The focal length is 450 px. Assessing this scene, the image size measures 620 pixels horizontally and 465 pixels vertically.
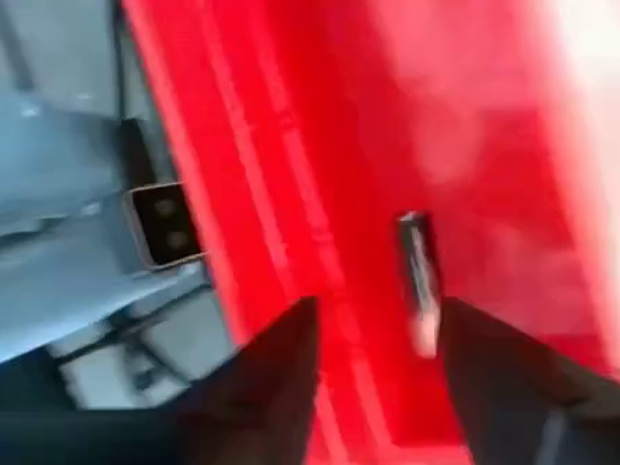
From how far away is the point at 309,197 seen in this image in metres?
0.179

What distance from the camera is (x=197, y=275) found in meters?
0.289

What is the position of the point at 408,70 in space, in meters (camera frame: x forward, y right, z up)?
(0.199, 0.044, 0.072)

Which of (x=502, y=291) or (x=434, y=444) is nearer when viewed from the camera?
(x=434, y=444)

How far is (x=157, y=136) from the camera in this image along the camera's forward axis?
275 millimetres

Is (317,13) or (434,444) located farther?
(317,13)

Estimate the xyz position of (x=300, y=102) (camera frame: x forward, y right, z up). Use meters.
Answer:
(0.187, -0.003, 0.053)

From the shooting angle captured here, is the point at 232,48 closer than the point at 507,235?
Yes

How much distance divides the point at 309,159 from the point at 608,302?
0.444ft

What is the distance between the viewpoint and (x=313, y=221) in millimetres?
178

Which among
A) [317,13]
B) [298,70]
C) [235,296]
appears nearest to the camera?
[235,296]

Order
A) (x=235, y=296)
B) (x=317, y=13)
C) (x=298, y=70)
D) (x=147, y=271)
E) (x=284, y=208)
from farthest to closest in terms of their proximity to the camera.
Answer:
(x=147, y=271) → (x=317, y=13) → (x=298, y=70) → (x=284, y=208) → (x=235, y=296)

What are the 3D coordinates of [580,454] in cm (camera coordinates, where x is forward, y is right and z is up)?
(5.1, 3.2, -2.7)

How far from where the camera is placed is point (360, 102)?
8.45 inches

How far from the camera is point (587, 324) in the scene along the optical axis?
18.1 centimetres

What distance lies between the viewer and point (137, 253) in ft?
0.779

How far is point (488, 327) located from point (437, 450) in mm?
114

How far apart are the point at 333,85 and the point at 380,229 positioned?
7.1cm

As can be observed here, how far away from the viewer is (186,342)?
155.0 cm

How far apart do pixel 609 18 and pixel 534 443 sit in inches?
6.49

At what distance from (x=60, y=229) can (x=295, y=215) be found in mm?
161

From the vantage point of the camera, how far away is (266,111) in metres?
0.170
